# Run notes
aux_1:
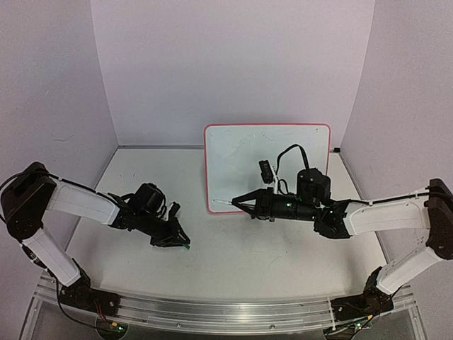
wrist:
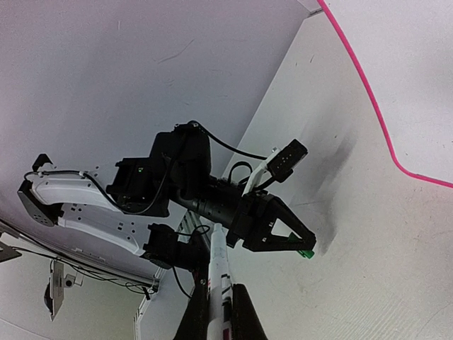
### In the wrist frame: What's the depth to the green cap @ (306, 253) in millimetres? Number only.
285

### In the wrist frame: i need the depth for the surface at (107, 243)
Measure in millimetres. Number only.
690

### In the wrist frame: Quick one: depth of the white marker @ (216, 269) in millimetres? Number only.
105

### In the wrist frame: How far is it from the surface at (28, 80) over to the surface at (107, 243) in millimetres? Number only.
544

